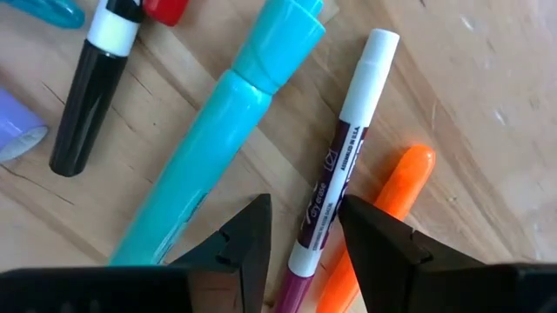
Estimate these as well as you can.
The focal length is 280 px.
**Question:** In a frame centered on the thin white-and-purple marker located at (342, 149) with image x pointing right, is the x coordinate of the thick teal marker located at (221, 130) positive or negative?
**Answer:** negative

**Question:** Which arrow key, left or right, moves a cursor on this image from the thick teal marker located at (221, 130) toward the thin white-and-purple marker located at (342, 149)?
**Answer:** right

